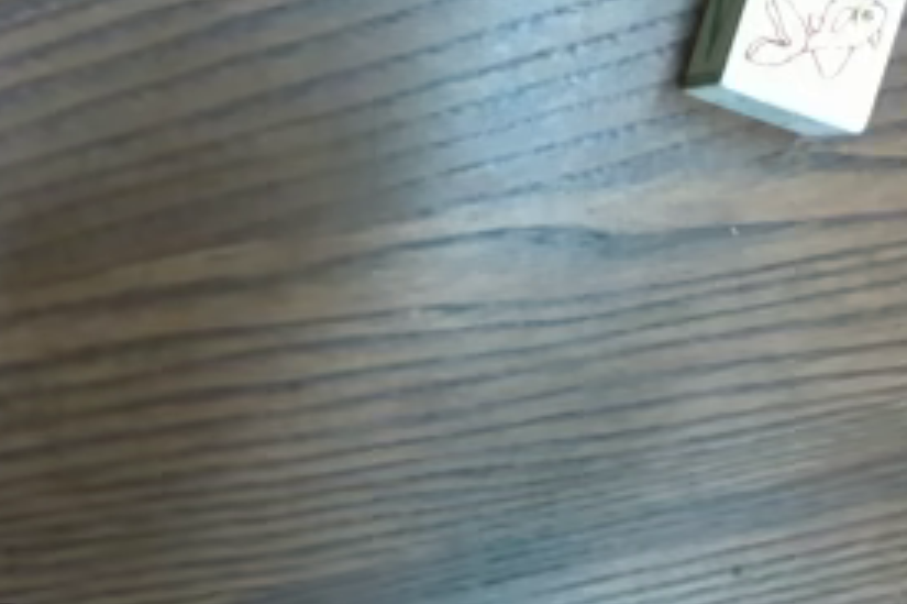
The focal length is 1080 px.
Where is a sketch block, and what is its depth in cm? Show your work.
Location: (799, 21)
Edges: (706, 8), (885, 63)
Span in the image = sqrt((885 - 706)**2 + (63 - 8)**2) = 187 px
Real span ~ 3.7 cm
Distance = focal length * real span / span in the image = 1080 * 3.7 / 187 = 21.4 cm
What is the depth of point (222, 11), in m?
0.210
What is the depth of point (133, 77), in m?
0.208
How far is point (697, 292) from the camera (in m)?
0.237
